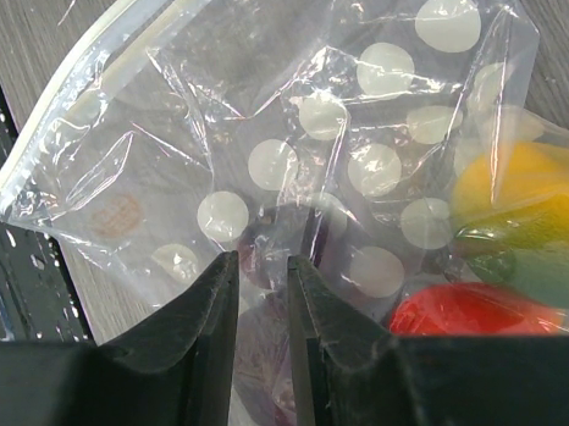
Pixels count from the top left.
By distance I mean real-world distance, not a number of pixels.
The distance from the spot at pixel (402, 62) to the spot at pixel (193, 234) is 153 millimeters.
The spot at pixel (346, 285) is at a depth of 269 millimeters.
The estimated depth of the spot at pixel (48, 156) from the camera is 232 millimeters.
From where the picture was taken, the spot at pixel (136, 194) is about 283 millimeters away.
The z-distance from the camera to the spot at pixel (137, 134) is 273 millimeters.
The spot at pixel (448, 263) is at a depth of 255 millimeters.
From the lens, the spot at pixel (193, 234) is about 288 millimeters away.
